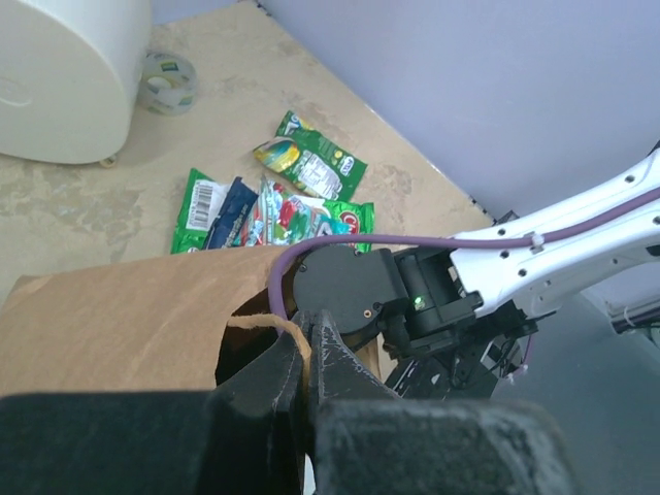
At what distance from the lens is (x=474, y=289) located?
294 millimetres

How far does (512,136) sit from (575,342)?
402 millimetres

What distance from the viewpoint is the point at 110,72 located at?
40.1cm

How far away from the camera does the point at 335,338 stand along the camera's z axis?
0.11 meters

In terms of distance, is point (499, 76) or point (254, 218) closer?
point (254, 218)

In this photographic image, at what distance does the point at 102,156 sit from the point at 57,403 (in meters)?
0.57

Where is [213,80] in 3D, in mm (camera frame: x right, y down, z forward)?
(-214, -301, 705)

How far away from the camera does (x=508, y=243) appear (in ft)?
0.95

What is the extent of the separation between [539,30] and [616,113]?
0.18 m

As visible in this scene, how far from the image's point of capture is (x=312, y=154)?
65.9cm

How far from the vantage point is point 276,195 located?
550mm

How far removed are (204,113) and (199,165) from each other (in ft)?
0.36

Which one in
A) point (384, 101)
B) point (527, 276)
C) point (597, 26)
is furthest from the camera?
point (384, 101)

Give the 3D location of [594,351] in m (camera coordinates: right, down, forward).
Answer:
(0.491, 0.189, 0.750)

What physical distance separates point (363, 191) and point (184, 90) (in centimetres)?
33.5

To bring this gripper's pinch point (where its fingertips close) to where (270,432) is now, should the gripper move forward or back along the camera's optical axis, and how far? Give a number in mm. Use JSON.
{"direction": "back", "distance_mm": 103}

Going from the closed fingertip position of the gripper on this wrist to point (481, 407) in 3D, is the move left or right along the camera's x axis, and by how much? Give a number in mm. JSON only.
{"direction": "right", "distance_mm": 20}

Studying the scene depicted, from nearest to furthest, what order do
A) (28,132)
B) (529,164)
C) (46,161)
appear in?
(28,132)
(46,161)
(529,164)

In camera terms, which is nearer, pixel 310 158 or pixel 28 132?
pixel 28 132

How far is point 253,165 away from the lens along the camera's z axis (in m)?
0.65

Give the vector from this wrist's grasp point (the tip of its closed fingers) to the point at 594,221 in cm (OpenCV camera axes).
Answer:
(18.7, -4.5, 12.5)

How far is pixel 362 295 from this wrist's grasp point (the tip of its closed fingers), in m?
0.10

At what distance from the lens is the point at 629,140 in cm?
62.8

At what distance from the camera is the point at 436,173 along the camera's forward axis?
81.5cm

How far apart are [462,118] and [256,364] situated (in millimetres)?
782

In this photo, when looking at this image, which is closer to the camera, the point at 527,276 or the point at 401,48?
the point at 527,276

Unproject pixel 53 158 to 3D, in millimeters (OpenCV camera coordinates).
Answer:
(-361, -119, 508)
